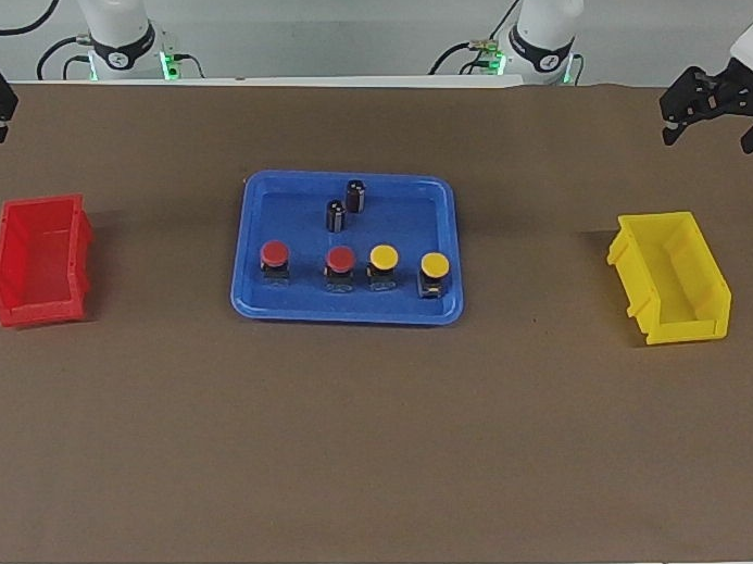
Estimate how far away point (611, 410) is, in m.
0.89
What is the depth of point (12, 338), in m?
0.94
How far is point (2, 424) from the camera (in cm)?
86.8
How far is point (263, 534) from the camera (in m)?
0.80
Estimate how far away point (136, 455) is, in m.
0.85
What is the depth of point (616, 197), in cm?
109.9
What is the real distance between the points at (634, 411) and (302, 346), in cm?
45.4
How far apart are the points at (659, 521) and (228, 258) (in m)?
0.66
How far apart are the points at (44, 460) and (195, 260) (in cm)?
33.6
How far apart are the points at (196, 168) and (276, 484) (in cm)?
52.7
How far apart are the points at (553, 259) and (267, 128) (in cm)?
52.6
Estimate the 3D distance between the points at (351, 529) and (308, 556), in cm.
6.0
